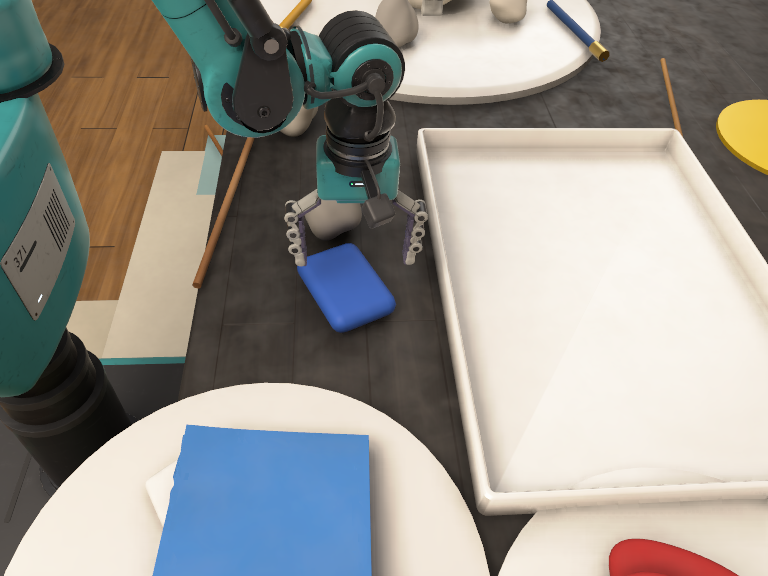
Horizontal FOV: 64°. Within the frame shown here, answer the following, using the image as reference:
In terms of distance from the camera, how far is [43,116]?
786 mm

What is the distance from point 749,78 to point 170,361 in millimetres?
1340

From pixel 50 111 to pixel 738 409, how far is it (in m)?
2.477

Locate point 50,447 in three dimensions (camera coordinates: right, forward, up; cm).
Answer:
(-52.8, 96.7, -25.3)

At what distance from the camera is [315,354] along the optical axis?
73.8cm

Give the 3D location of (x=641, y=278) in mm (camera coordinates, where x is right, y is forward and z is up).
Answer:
(355, 842, 13)

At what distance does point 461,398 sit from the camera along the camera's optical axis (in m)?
0.681

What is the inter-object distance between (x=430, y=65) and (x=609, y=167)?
0.395 meters

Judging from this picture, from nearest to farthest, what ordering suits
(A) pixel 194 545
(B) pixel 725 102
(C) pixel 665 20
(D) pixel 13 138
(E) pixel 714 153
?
(A) pixel 194 545
(D) pixel 13 138
(E) pixel 714 153
(B) pixel 725 102
(C) pixel 665 20

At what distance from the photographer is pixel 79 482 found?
60.3 centimetres

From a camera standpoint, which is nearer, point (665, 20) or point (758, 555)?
point (758, 555)

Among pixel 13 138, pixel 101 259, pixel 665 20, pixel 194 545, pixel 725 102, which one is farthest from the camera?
pixel 101 259

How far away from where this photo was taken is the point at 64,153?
2164mm

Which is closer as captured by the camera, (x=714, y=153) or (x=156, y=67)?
(x=714, y=153)

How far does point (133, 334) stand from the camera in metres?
1.644

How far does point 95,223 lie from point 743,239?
1.787 meters

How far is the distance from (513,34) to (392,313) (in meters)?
0.782

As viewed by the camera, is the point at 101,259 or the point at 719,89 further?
the point at 101,259

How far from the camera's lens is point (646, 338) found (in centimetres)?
77.2

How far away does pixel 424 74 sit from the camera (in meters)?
1.143

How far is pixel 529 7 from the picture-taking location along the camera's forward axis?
135.8 centimetres

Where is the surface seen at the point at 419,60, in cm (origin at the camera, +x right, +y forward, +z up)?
(6.8, 117.7, 43.9)

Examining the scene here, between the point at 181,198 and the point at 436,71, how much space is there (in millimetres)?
1165
